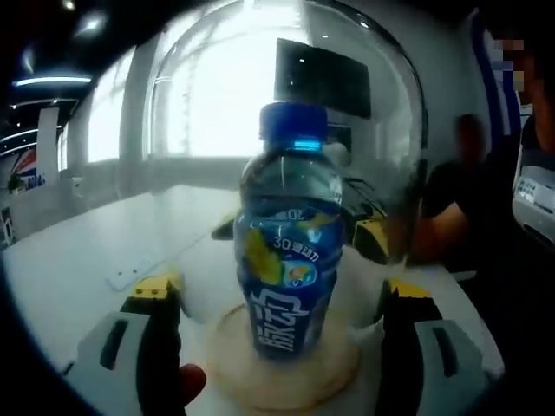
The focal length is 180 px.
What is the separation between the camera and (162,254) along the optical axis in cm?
31.5

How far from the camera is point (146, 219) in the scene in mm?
483

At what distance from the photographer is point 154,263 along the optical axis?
11.09 inches

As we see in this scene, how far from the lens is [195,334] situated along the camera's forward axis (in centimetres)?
15.3
